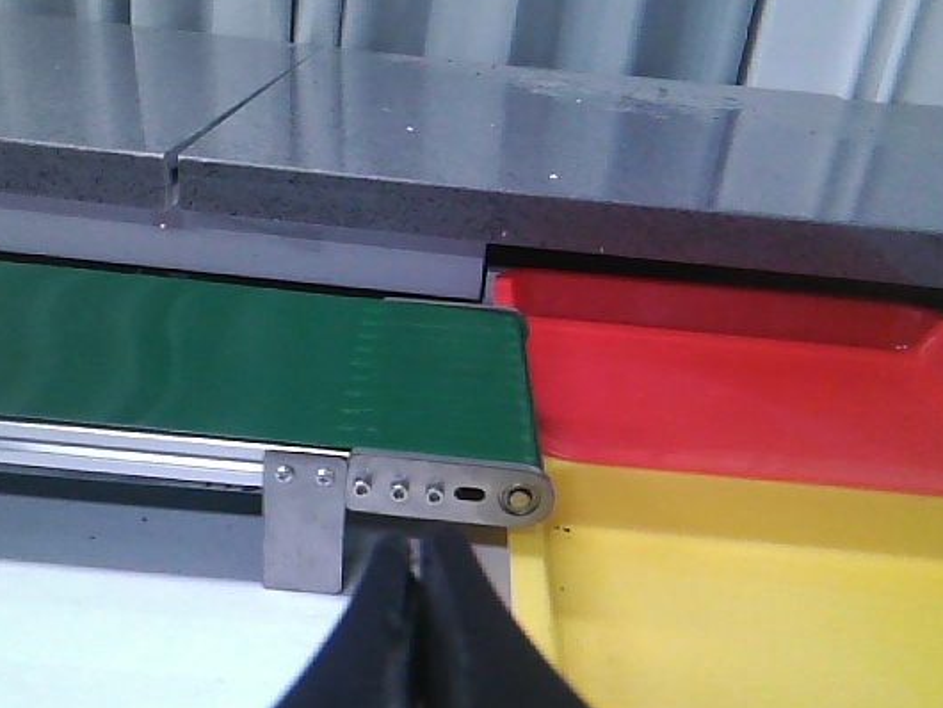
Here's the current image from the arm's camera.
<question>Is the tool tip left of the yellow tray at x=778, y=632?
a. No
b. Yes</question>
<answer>b.</answer>
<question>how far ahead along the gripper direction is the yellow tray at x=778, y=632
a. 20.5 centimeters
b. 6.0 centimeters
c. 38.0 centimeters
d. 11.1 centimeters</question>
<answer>a.</answer>
